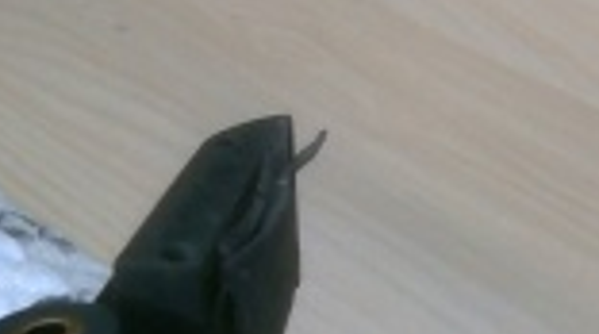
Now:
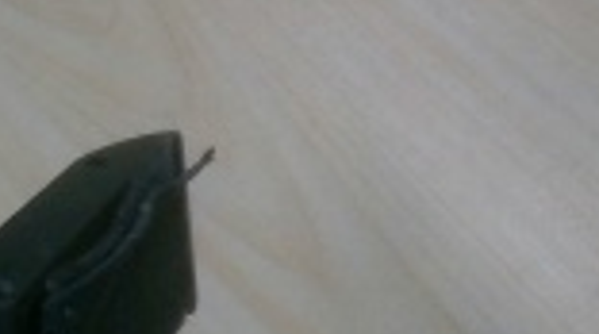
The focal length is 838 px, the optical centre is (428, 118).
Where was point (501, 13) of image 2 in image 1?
out of view
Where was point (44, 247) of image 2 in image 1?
on the gripper
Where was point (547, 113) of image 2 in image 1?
out of view
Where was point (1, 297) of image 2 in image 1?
on the gripper
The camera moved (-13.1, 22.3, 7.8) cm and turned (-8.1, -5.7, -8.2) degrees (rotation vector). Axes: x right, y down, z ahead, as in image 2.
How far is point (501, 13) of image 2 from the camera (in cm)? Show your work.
Match in image 1: out of view, so can't triangulate
Depth by eye ≈ 16.4 cm
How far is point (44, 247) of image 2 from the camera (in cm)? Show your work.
Match in image 1: it moves with the camera, so can't triangulate
Depth by eye ≈ 7.0 cm
